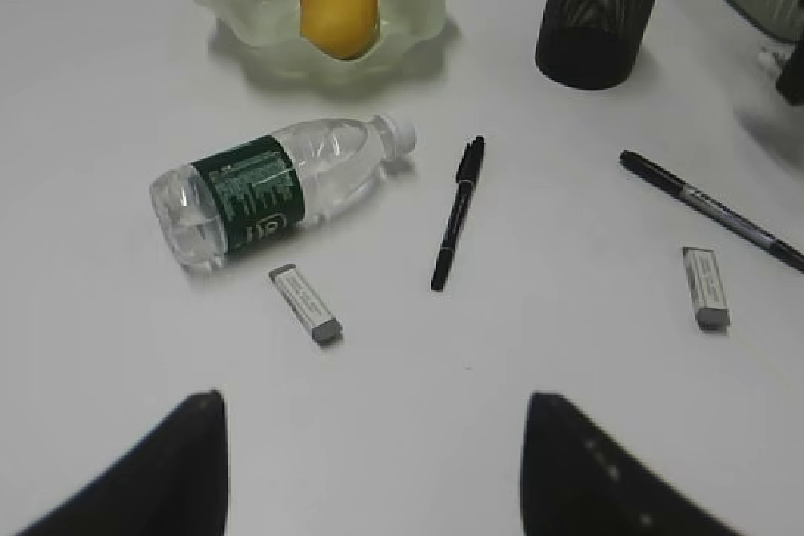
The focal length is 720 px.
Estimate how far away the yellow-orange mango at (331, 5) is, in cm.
56.8
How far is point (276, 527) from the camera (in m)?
0.344
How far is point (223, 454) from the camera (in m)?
0.116
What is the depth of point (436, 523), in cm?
34.6
